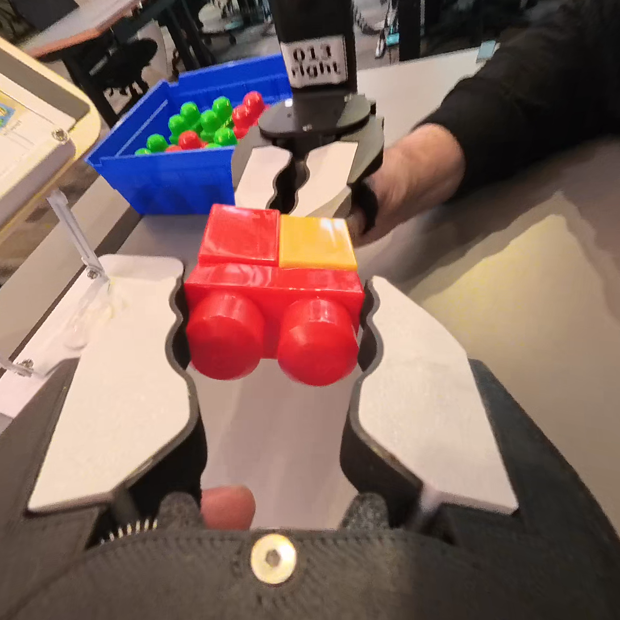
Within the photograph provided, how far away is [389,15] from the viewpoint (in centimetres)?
256.0

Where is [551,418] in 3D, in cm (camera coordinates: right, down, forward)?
(15.3, 7.0, 24.9)

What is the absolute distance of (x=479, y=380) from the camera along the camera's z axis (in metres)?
0.09

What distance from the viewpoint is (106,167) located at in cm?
43.5

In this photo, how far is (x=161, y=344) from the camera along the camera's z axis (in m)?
0.09

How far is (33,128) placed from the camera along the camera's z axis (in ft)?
0.97

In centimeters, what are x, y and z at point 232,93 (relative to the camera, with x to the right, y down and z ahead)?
(-11.8, -32.2, 52.3)

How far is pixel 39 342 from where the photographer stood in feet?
1.31

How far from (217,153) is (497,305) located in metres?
0.30

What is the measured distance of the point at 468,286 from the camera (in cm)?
32.0

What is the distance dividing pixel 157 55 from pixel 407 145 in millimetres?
3582

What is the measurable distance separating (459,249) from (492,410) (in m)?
0.29

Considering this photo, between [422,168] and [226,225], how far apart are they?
0.708 ft

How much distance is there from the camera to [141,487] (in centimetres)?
6.1

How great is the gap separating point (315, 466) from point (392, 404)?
0.672ft

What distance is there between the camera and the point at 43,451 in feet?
0.20

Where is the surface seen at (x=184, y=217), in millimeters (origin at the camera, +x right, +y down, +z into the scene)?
(-178, -130, 486)
